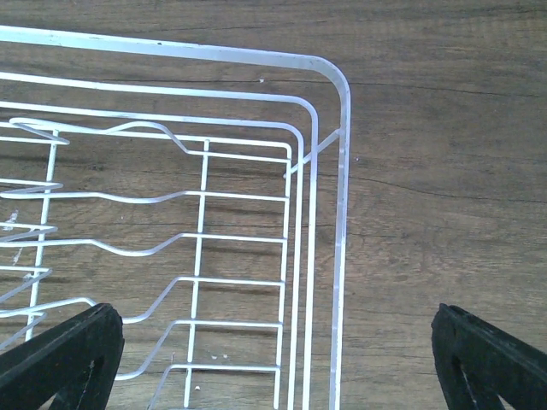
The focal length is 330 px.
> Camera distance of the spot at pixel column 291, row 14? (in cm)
About 29.2 cm.
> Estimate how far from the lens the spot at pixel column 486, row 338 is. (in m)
About 0.071 m.
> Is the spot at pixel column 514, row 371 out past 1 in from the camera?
Yes.
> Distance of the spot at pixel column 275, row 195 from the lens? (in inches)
About 10.7 in.
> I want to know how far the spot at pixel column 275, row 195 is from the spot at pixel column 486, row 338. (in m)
About 0.208 m.
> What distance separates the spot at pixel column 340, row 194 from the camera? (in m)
About 0.159 m.
